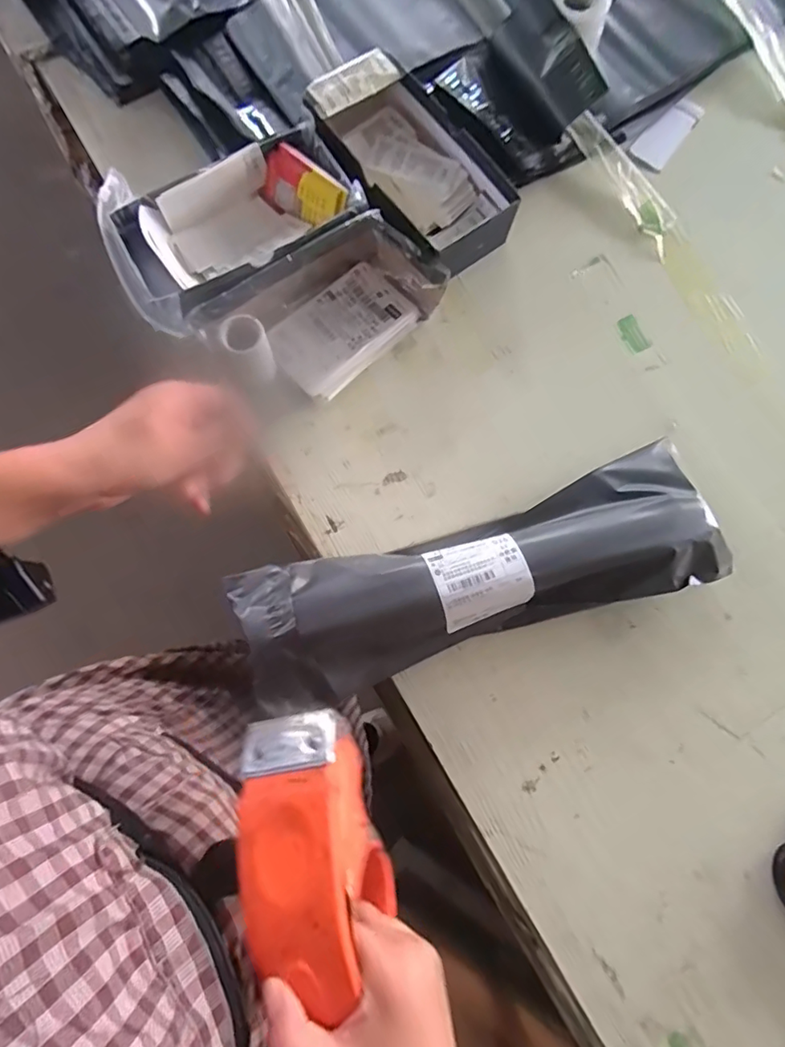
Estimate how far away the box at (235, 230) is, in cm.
52.4
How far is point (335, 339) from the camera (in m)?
0.530
